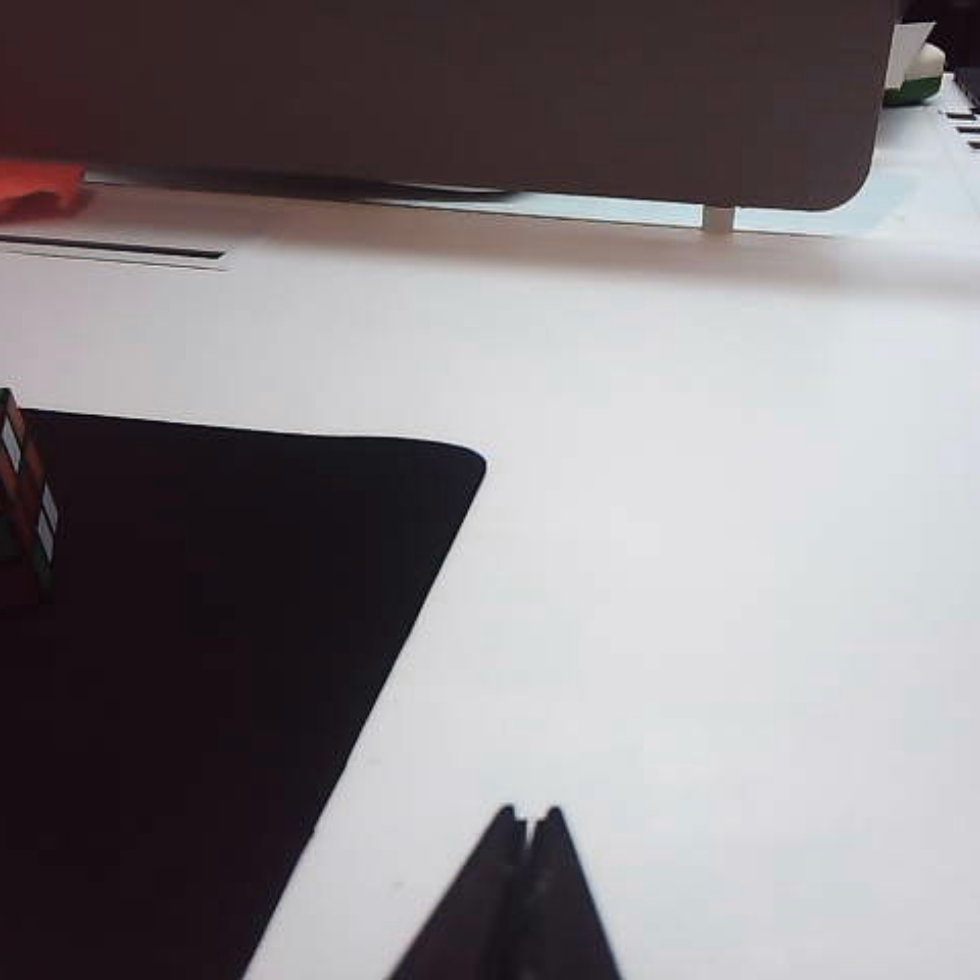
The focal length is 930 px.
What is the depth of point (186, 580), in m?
0.338
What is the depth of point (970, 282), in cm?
62.1
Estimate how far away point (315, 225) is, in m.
0.681
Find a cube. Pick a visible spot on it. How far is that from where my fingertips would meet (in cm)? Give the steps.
Where the fingertips would meet: pixel (535, 848), depth ≈ 9.6 cm
Cube: pixel (9, 515), depth ≈ 30.5 cm
Ahead = object depth − fingertip depth = 30.5 − 9.6 = 20.9 cm
Right of the fingertips ≈ -19.2 cm
Down from the fingertips ≈ -2.8 cm
Total distance = √(ahead² + right² + down²) = √(20.9² + (-19.2)² + (-2.8)²) = 28.5 cm
